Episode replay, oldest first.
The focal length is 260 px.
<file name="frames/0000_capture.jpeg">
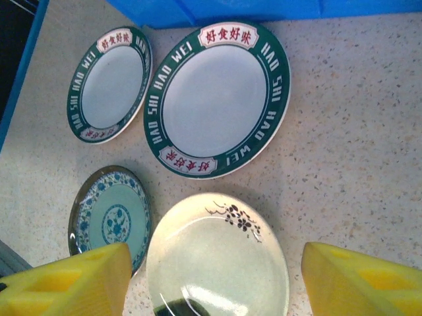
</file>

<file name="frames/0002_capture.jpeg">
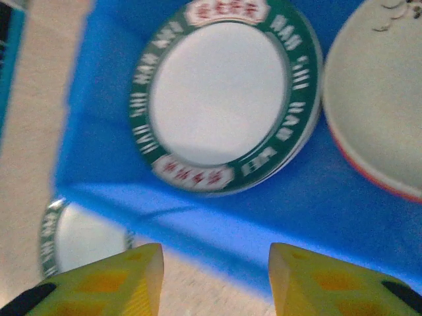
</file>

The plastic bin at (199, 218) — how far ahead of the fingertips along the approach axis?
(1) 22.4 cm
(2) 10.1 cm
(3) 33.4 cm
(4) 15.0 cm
(2) 10.1 cm
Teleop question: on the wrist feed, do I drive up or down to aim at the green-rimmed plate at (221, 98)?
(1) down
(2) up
(2) up
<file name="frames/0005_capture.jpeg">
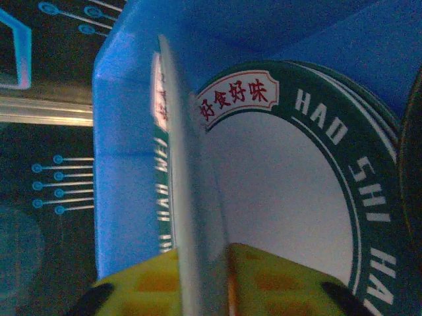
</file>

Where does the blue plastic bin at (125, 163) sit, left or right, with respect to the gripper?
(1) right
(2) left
(2) left
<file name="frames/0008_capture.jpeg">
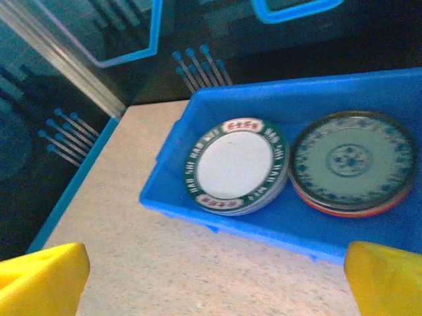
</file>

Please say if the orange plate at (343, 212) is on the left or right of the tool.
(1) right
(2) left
(1) right
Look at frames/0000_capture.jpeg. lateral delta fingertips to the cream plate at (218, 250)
0.5 cm to the right
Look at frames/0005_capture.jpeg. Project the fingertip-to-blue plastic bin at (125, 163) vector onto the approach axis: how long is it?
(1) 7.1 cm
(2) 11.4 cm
(2) 11.4 cm
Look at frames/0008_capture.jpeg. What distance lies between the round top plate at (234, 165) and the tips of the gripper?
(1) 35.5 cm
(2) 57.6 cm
(1) 35.5 cm
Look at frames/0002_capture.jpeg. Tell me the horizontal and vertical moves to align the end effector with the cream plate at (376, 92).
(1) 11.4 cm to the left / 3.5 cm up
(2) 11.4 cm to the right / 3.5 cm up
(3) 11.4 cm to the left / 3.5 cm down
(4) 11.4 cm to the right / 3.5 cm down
(2) 11.4 cm to the right / 3.5 cm up
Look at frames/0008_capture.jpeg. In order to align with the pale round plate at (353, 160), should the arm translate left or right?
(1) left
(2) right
(2) right
